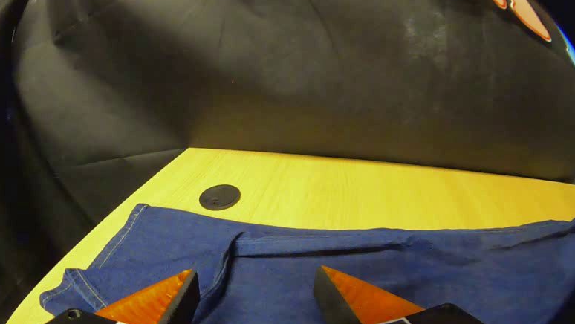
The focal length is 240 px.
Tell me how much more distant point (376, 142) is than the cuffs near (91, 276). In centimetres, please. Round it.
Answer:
The camera's distance to point (376, 142) is greater than its distance to the cuffs near (91, 276) by 20 centimetres.
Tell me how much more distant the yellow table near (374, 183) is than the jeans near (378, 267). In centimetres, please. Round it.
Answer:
The camera's distance to the yellow table near (374, 183) is greater than its distance to the jeans near (378, 267) by 14 centimetres.
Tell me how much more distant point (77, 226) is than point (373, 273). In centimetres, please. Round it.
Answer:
The camera's distance to point (77, 226) is greater than its distance to point (373, 273) by 24 centimetres.
